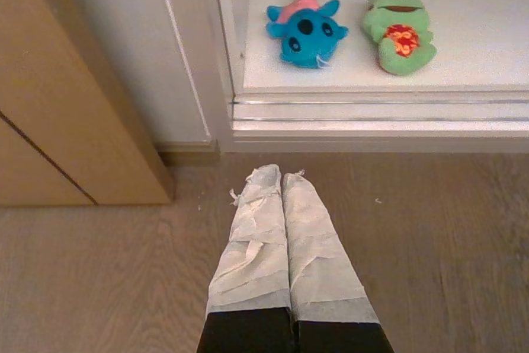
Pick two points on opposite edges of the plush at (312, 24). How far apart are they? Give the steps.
Actual span ~ 15.2 cm
Opposite edges: (281, 47), (338, 7)
Span in pixels = sqrt((338 - 281)**2 + (47 - 7)**2) = 70 px
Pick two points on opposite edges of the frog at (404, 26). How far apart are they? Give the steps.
Actual span ~ 12.1 cm
Opposite edges: (372, 42), (428, 15)
Span in pixels = sqrt((428 - 372)**2 + (42 - 15)**2) = 62 px
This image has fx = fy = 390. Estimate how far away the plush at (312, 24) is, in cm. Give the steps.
Distance = focal length * actual span / span in pixels = 390 * 15.2 / 70 = 84.7 cm
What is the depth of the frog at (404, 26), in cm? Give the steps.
Distance = focal length * actual span / span in pixels = 390 * 12.1 / 62 = 76.1 cm
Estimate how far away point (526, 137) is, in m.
0.772
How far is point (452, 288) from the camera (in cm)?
70.8
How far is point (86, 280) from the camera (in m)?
0.778
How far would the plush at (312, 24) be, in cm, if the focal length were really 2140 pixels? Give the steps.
Distance = focal length * actual span / span in pixels = 2140 * 15.2 / 70 = 464.7 cm
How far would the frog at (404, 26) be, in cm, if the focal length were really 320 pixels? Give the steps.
Distance = focal length * actual span / span in pixels = 320 * 12.1 / 62 = 62.5 cm
